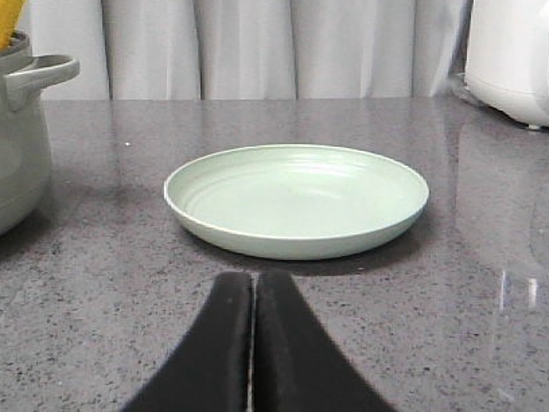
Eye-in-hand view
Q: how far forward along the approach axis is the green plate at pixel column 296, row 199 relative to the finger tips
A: 375 mm
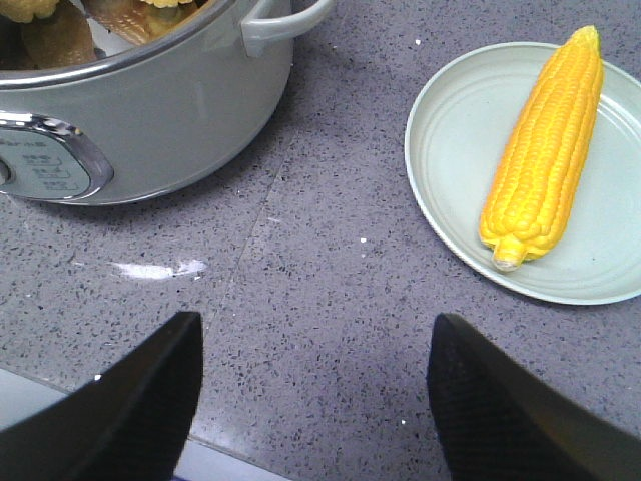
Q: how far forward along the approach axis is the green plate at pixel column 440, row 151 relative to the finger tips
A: 247 mm
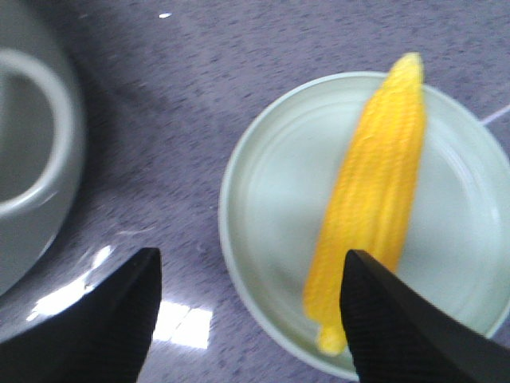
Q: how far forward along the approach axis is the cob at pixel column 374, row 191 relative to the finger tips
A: 110 mm
